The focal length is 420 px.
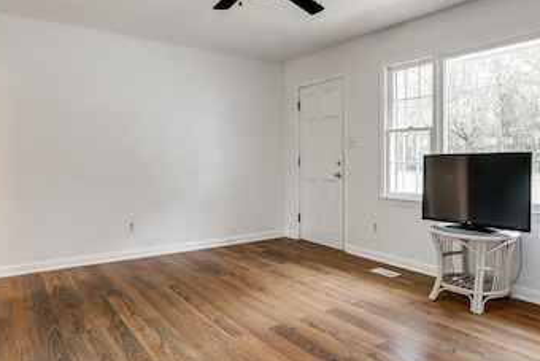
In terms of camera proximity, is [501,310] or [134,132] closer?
[501,310]

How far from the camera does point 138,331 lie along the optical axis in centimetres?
302

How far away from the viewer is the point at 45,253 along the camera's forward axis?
4.72m

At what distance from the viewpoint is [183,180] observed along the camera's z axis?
542cm

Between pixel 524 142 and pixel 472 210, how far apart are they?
2.35ft

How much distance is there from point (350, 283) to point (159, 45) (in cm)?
355

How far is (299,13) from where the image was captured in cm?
390

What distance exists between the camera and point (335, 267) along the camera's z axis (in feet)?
14.3

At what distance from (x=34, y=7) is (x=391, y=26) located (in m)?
3.44

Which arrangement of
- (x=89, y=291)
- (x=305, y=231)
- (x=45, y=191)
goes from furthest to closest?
(x=305, y=231) > (x=45, y=191) > (x=89, y=291)

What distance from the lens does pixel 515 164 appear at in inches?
111

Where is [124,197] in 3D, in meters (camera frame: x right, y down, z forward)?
(-1.58, 0.18, 5.07)

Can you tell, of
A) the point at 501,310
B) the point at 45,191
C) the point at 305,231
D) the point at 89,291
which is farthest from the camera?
the point at 305,231

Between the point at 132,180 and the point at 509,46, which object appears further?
the point at 132,180

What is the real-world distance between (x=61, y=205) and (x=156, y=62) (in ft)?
6.18

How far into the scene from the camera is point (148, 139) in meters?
5.18

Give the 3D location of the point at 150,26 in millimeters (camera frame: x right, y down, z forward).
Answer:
(-1215, -1639, 4590)

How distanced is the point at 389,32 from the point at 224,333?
10.9 ft

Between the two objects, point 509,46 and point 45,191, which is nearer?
point 509,46

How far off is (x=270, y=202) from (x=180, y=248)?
140 centimetres

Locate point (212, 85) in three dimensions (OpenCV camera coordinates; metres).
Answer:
(-0.70, -1.25, 5.55)

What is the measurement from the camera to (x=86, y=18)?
445cm

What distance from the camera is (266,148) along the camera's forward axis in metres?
6.02
